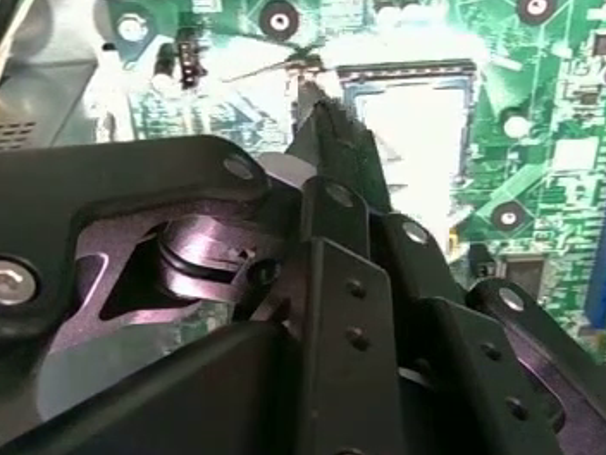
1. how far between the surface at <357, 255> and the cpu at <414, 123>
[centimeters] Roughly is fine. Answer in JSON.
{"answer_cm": 12}
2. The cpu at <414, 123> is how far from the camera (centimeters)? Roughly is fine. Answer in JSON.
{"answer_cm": 21}
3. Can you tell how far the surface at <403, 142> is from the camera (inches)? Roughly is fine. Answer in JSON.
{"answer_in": 9}
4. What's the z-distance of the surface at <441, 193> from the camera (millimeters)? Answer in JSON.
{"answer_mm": 230}
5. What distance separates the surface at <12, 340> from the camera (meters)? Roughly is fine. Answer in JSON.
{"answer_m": 0.07}
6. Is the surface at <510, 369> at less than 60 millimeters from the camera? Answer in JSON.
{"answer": false}
